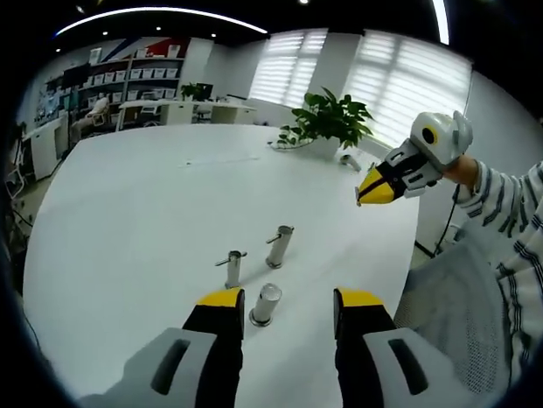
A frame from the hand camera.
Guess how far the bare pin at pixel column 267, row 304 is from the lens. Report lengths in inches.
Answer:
approx. 6.0in
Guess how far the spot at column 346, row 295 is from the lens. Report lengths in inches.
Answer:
approx. 3.5in
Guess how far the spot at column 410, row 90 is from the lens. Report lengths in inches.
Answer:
approx. 60.3in
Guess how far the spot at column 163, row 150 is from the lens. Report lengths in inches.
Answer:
approx. 21.2in
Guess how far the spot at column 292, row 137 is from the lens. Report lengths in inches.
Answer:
approx. 31.9in
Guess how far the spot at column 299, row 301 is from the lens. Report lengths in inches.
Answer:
approx. 8.6in
